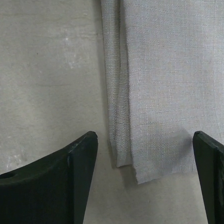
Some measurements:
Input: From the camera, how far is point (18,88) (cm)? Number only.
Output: 15.2
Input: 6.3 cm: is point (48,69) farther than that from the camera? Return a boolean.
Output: true
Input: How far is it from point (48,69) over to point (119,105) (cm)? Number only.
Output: 5.3
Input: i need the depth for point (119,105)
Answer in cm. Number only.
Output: 15.9
